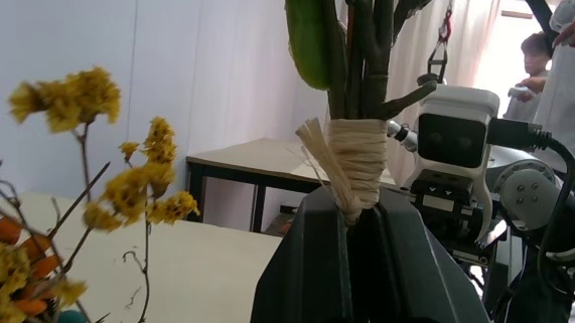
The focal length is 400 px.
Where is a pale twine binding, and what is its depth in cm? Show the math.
Pixel: (352, 157)
Edge pixels: (326, 174), (386, 140)
Size in pixels = √((386 − 326)² + (174 − 140)²) = 69 px
Real size ≈ 1.5 cm
Depth = focal length × real size / size in pixels = 400 × 1.5 / 69 = 8.7 cm
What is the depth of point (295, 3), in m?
0.081
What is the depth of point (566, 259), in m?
0.335
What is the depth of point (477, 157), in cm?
24.4
